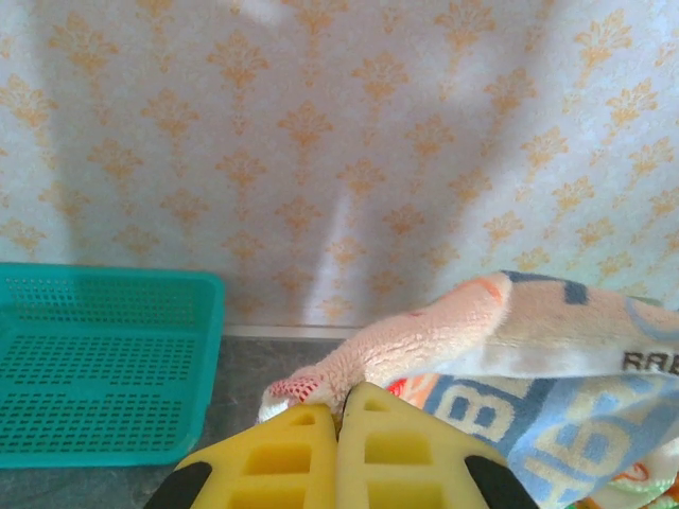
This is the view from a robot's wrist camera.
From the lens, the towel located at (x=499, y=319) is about 4.9 in away.
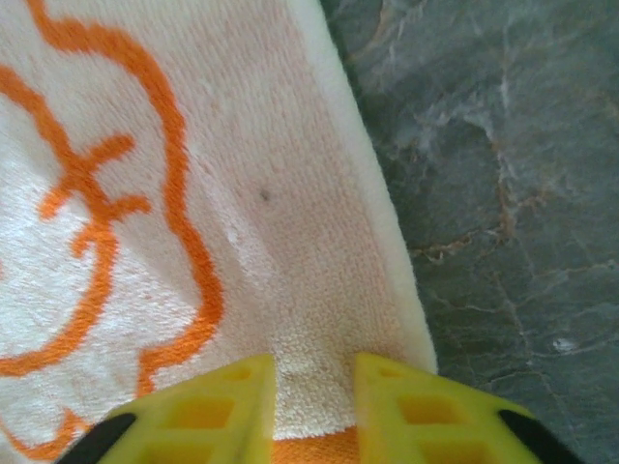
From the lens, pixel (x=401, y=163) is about 3.3 in away.
